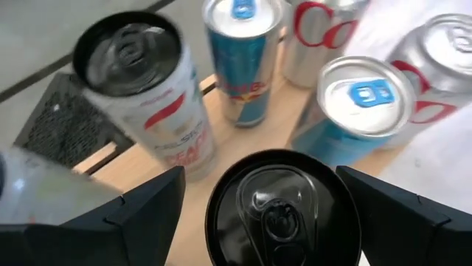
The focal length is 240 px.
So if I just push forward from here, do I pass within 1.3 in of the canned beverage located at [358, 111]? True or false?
false

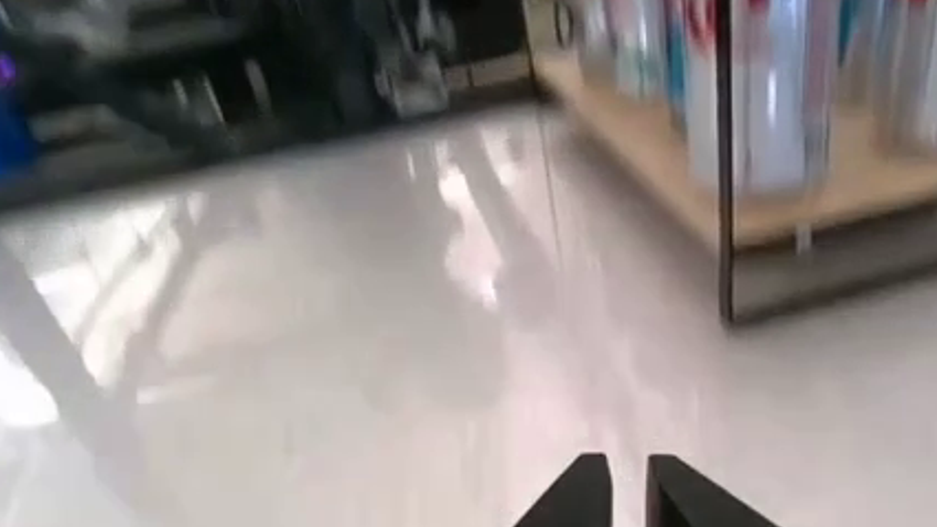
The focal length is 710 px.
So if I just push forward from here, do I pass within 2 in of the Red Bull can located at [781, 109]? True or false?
false

